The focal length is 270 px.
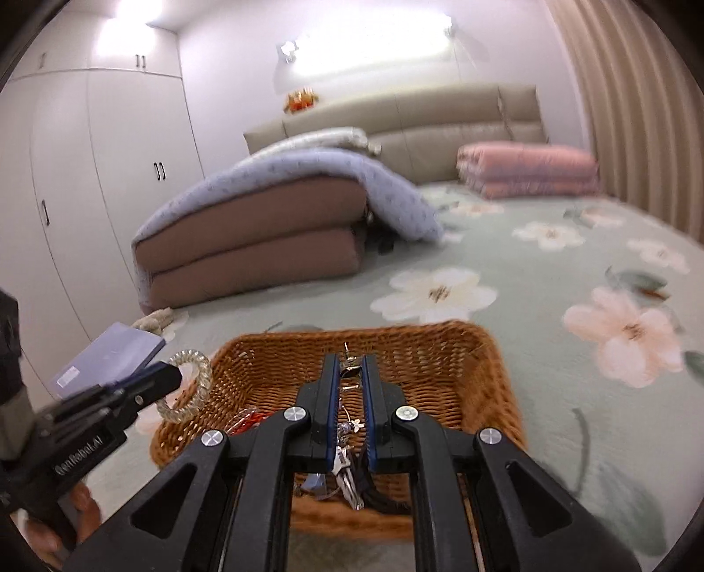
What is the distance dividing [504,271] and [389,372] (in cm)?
31.2

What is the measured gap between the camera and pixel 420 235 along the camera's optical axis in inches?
22.96

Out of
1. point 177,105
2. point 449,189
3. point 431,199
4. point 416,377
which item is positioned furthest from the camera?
point 177,105

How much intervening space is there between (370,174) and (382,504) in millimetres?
530

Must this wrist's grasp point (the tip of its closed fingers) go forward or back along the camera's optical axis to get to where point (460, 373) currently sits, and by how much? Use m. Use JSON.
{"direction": "forward", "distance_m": 0.104}

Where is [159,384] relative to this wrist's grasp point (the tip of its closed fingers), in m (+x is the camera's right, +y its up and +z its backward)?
(-0.124, -0.022, -0.006)

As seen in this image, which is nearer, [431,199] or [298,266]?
[298,266]

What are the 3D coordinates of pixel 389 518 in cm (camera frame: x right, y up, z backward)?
(2.0, -12.1, -10.6)

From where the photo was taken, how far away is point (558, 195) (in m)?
0.83

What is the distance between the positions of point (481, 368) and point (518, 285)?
250 mm

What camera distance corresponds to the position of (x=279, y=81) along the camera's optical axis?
1394 millimetres

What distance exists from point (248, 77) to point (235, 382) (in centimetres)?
208.9

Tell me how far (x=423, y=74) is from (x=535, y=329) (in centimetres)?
177.6

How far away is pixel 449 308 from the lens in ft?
1.23

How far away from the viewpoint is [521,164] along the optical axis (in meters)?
0.82

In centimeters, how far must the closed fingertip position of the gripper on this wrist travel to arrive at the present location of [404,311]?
27.8

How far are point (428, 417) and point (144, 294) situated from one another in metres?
0.87

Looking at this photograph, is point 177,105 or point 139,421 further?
point 177,105

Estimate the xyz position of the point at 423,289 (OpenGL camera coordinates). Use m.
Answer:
(0.120, 0.006, -0.442)

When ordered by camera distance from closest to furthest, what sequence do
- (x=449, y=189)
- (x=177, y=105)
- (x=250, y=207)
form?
(x=250, y=207) < (x=449, y=189) < (x=177, y=105)

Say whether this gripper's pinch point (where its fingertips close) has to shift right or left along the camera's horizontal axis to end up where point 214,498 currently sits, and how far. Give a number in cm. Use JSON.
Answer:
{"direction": "left", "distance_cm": 3.5}

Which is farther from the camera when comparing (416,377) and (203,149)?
(203,149)

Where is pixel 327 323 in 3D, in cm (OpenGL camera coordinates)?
(-3.7, -4.7, -41.6)

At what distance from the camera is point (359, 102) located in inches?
50.81

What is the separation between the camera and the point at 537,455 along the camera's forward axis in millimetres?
152

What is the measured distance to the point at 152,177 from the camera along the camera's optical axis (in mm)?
1247

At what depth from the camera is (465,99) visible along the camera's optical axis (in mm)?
1176
